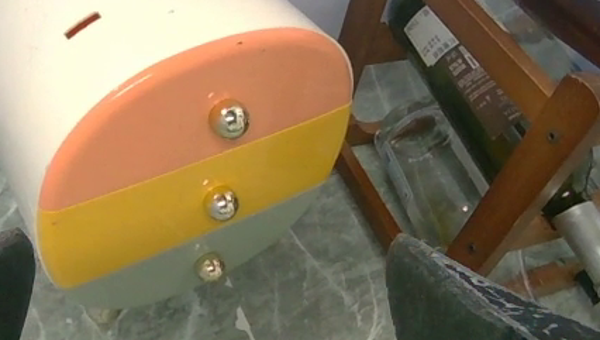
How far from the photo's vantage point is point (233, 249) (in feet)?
1.525

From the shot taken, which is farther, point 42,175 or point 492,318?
point 42,175

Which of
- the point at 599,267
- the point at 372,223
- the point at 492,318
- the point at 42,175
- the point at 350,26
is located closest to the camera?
the point at 492,318

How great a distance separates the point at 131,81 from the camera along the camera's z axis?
0.298 m

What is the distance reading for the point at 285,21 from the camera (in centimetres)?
34.8

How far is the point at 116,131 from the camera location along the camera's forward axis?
306mm

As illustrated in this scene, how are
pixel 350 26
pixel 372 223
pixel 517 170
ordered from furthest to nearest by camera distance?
pixel 372 223 → pixel 350 26 → pixel 517 170

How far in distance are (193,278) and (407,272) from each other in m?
0.352

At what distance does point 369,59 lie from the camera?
0.545 m

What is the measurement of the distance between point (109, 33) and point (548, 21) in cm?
27.1

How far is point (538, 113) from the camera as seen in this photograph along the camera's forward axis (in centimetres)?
35.5

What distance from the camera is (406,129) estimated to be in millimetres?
597

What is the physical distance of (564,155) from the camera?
346mm

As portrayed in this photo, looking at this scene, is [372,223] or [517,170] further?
[372,223]

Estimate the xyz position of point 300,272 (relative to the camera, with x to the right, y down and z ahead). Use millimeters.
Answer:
(-1, 89, 532)

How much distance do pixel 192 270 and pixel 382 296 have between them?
175 millimetres

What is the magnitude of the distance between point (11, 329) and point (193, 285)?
1.148 feet

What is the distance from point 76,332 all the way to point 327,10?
421 millimetres

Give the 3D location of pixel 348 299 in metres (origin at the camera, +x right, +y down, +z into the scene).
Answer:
(0.040, 0.110, 0.525)

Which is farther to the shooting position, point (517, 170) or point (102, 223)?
point (517, 170)

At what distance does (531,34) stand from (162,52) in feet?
1.205

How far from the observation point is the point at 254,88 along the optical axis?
13.74 inches

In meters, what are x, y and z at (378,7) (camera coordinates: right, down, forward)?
(0.061, -0.129, 0.496)
